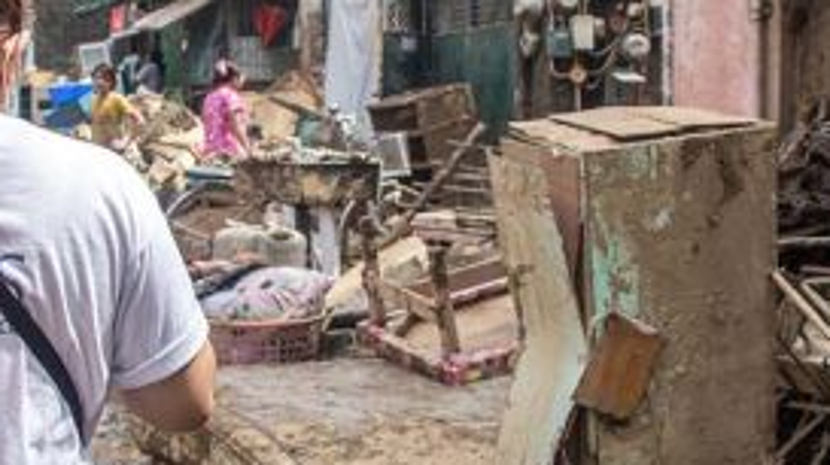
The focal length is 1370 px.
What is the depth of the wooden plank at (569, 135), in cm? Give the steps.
Edge pixels: (512, 122), (610, 149)
True size ≈ 27.4 cm
Size in the image = sqrt((610 - 512)^2 + (149 - 122)^2) = 102 px
Distance from the camera = focal length * true size / size in the image = 1370 * 27.4 / 102 = 368.0 cm
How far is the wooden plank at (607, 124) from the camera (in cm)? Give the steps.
Edge pixels: (558, 123), (675, 123)
True size ≈ 31.7 cm
Size in the image = 675 - 558 = 117 px
Distance from the camera = focal length * true size / size in the image = 1370 * 31.7 / 117 = 371.2 cm
